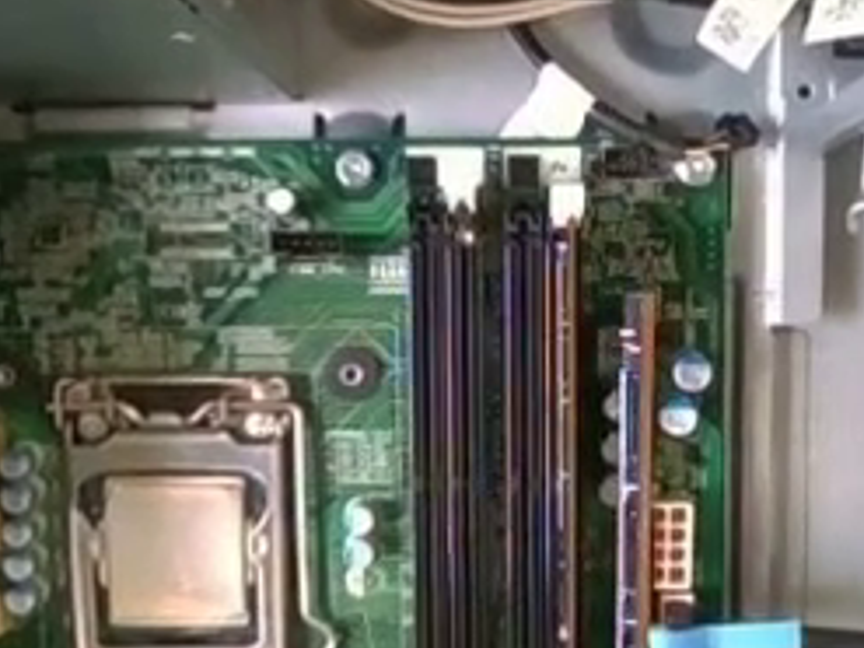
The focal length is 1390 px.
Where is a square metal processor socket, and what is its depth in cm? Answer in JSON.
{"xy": [173, 530], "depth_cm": 29.7}
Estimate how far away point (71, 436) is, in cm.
29.6
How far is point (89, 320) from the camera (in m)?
0.296
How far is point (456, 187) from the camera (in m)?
0.281
